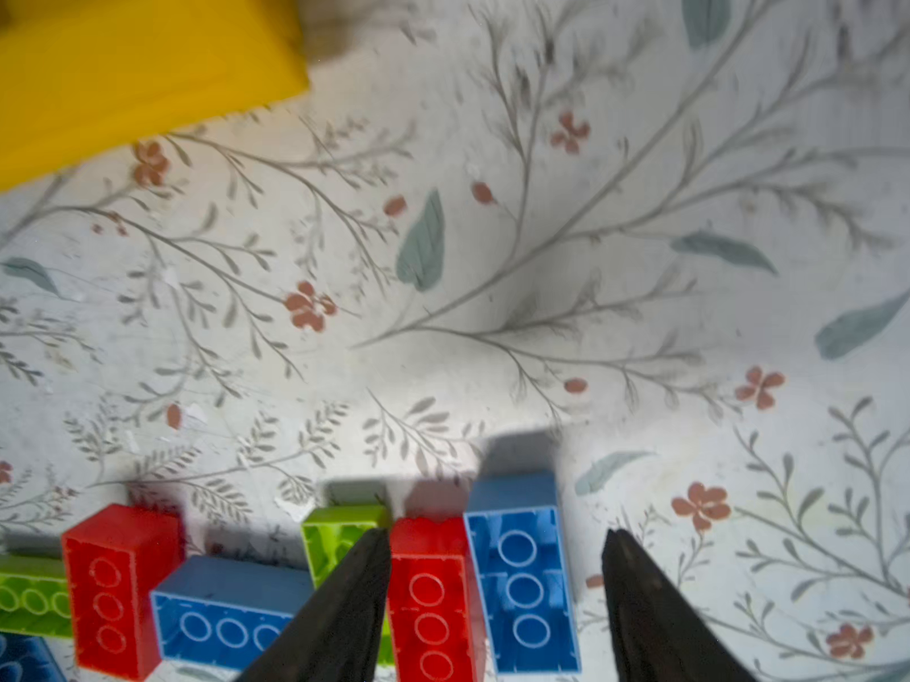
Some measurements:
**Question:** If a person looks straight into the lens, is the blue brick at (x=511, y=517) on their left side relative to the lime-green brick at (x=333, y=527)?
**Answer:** Yes.

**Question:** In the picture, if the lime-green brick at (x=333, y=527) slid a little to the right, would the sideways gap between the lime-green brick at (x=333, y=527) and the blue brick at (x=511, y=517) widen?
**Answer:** No.

